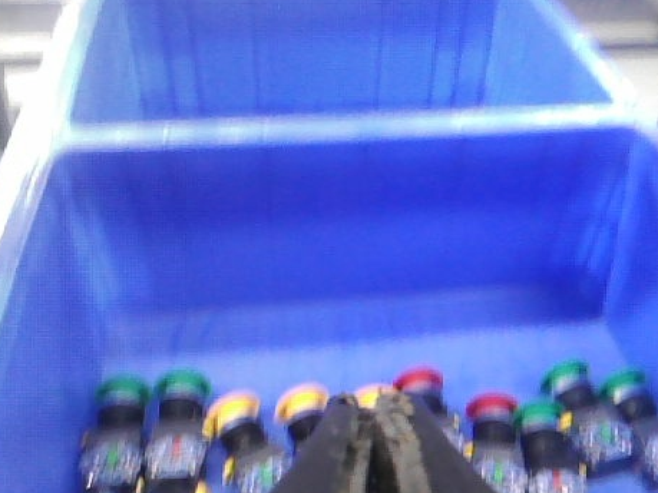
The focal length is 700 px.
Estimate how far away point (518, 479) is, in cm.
44.0
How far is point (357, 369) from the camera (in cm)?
53.4
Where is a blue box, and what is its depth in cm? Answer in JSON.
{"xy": [174, 45], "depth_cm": 72.2}
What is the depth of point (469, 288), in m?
0.594
